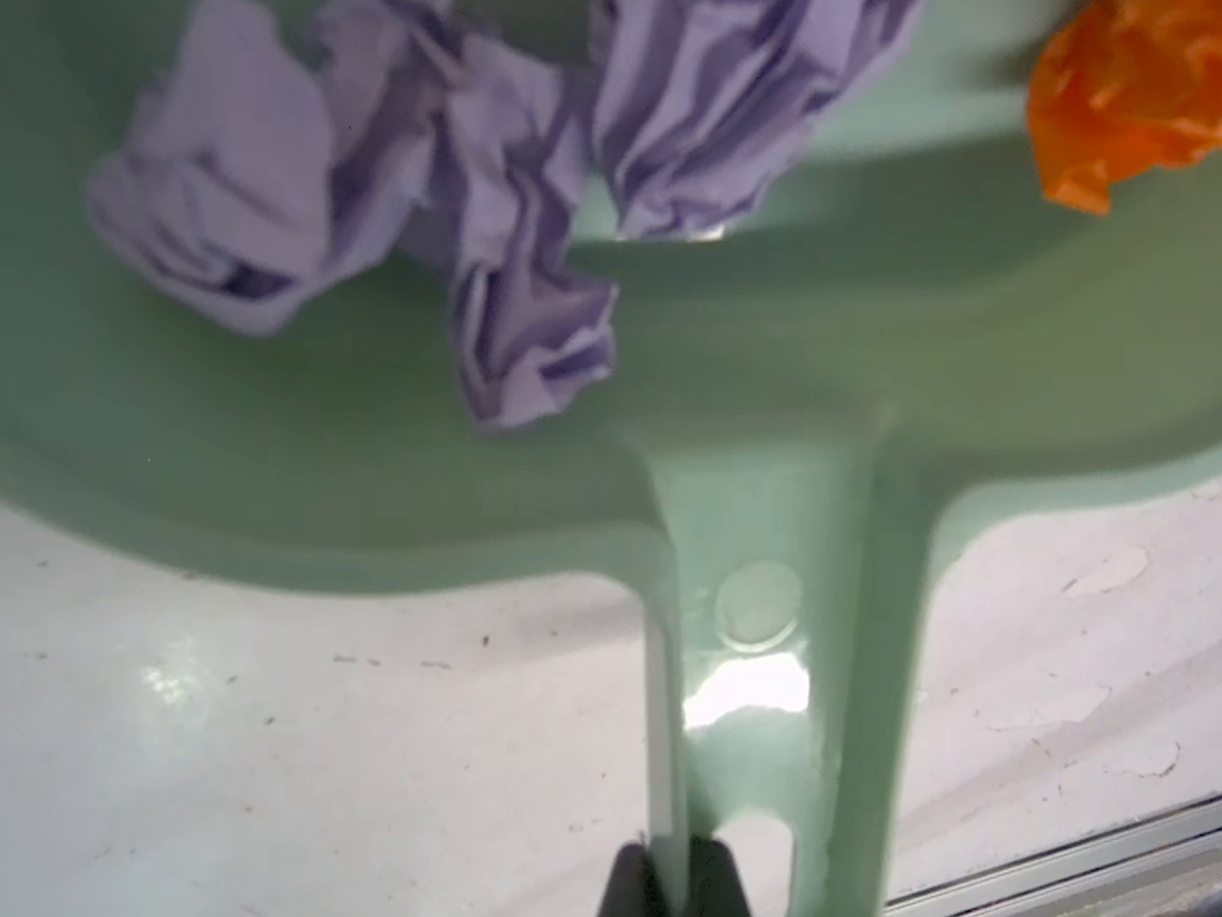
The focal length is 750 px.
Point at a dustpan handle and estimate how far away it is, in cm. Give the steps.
Position in the image: (797, 520)
Endpoints: (650, 759), (901, 756)
Apparent span = sqrt((901 - 650)^2 + (759 - 756)^2) = 251 px
Physical span: about 2.8 cm
Distance = focal length * physical span / apparent span = 750 * 2.8 / 251 = 8.4 cm
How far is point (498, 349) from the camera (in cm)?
6.5
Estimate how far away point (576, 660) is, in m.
0.127
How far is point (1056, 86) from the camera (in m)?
0.077
